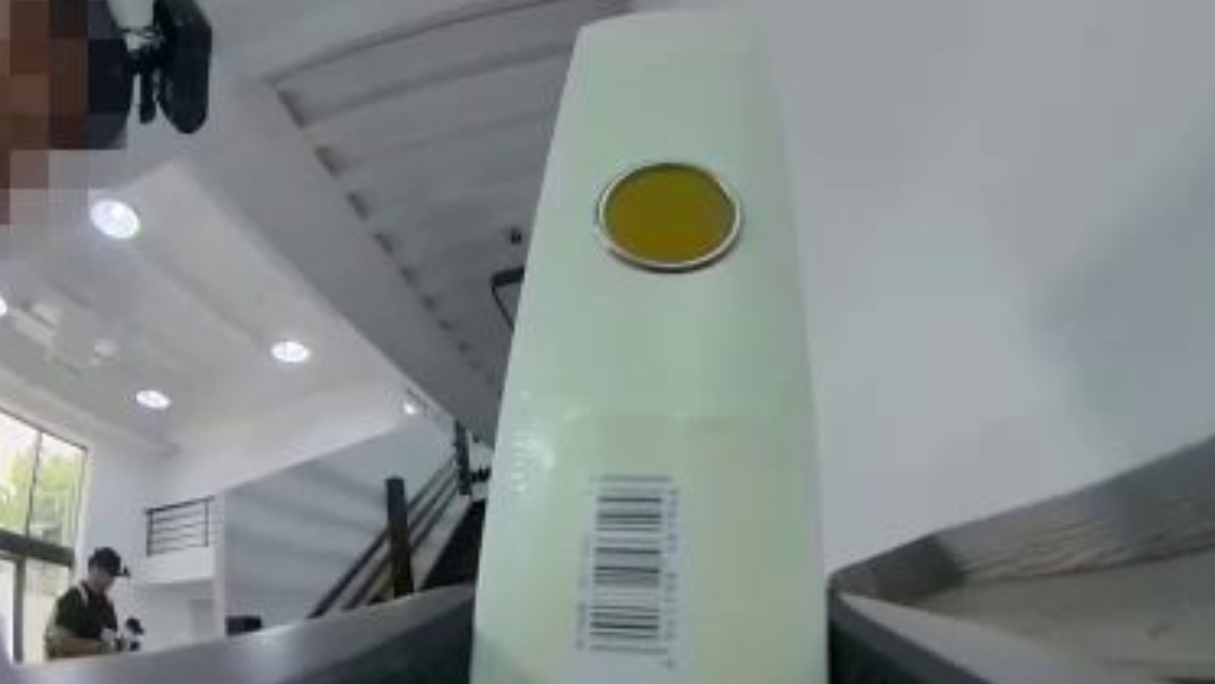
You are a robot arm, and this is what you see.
The range from the camera to the yellow round sticker located at x=669, y=216 is 0.101 m.
The true width of the barcode label located at x=633, y=568 is 0.015 m.
From the image, the width of the yellow round sticker located at x=669, y=216 is estimated at 0.031 m.
Measured end to end, the barcode label located at x=633, y=568 is approximately 0.029 m.
The segment joining the barcode label located at x=633, y=568 and the yellow round sticker located at x=669, y=216 has a length of 0.069 m.
